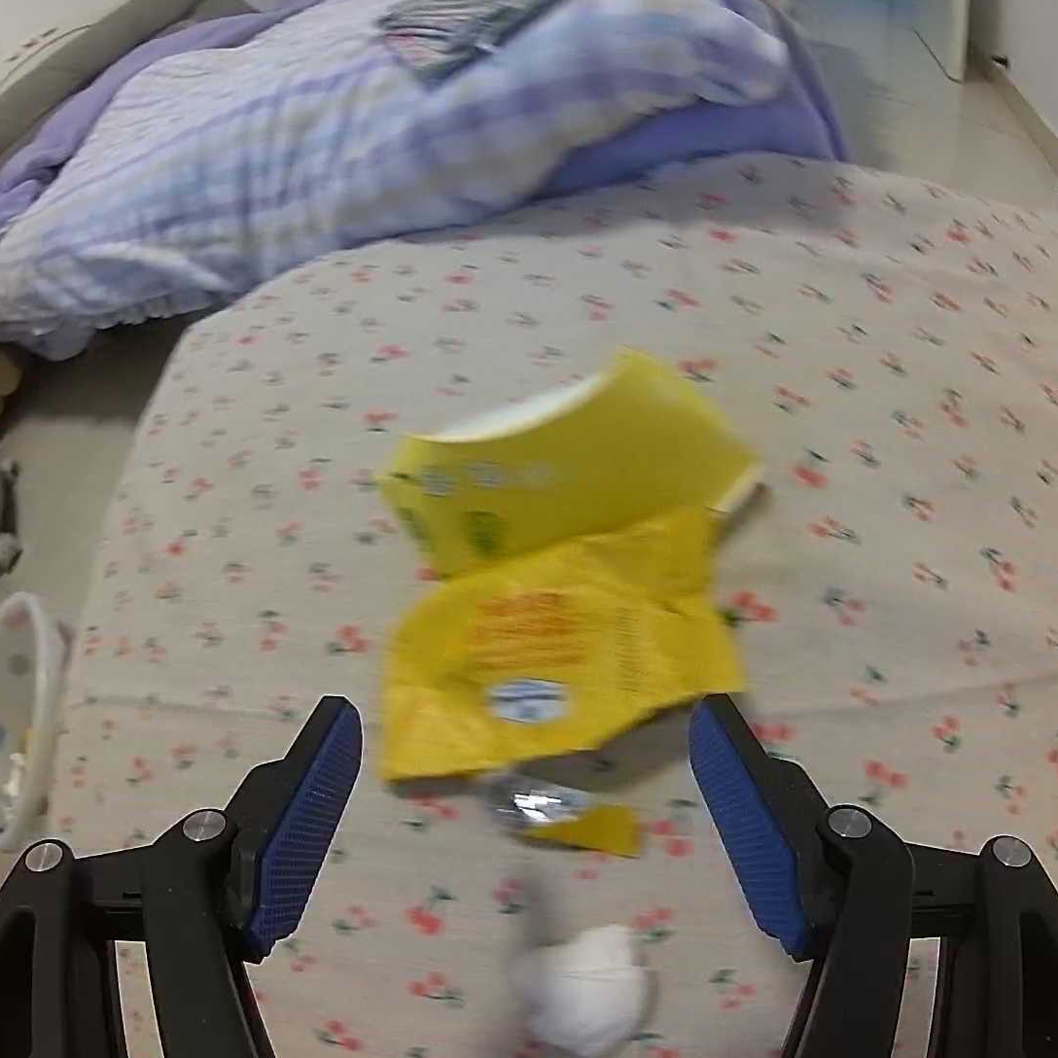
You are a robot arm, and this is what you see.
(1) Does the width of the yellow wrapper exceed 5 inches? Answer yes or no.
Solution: No.
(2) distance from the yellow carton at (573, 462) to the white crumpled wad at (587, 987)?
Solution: 6 inches.
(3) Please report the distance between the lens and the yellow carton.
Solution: 7 inches.
